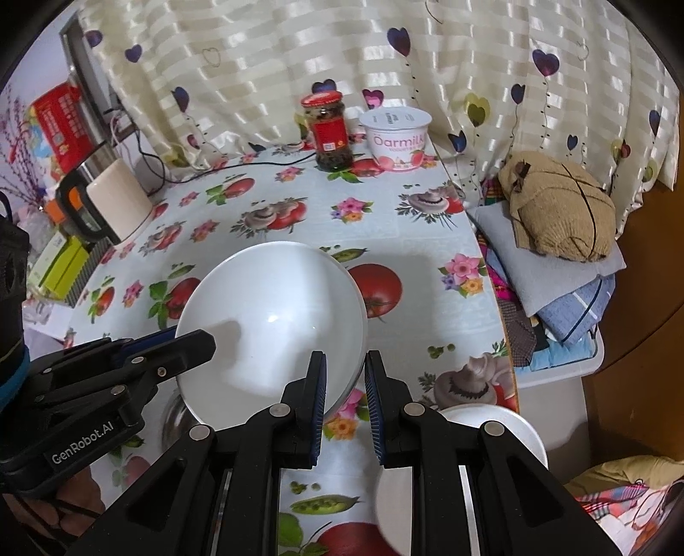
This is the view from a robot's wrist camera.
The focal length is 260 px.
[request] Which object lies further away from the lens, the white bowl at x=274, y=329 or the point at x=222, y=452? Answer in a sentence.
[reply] Looking at the white bowl at x=274, y=329 and the point at x=222, y=452, the one further back is the white bowl at x=274, y=329.
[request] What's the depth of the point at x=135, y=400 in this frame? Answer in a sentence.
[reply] The camera sees the point at x=135, y=400 at a depth of 75 millimetres.
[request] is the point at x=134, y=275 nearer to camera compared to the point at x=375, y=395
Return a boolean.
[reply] false
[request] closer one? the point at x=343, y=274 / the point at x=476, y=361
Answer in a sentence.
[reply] From the camera's viewpoint, the closer of the point at x=343, y=274 and the point at x=476, y=361 is the point at x=343, y=274.
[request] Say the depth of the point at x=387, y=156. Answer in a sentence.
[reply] The point at x=387, y=156 has a depth from the camera of 370 millimetres.
